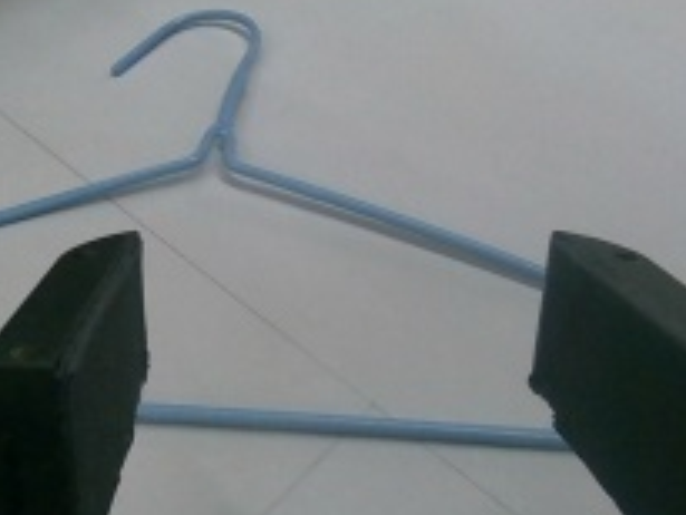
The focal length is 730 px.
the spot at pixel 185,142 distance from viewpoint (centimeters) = 27.1
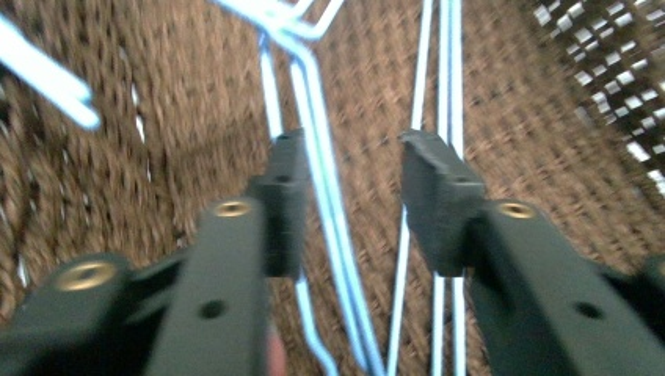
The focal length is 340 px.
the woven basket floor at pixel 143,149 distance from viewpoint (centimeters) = 18.3
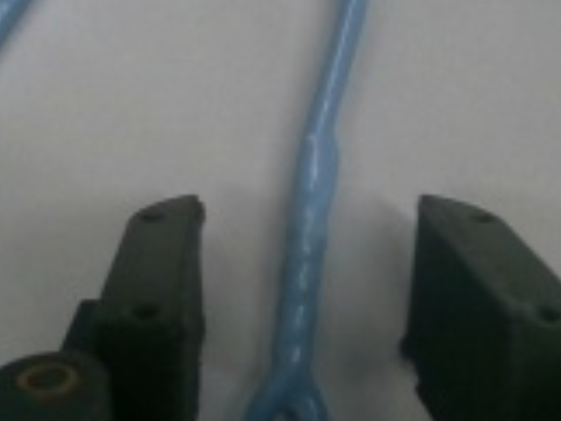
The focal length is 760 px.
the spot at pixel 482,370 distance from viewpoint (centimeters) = 7.5
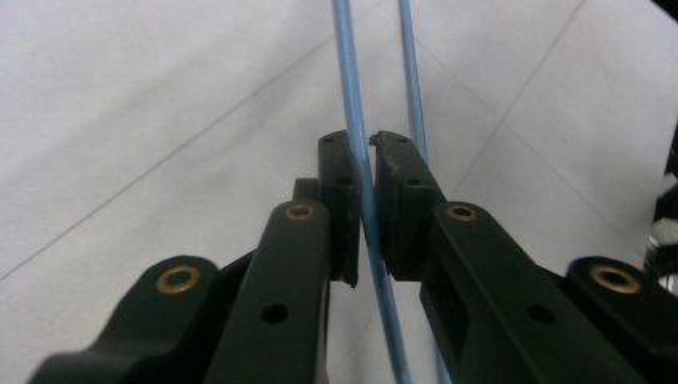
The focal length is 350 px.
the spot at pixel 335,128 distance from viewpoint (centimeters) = 15.0
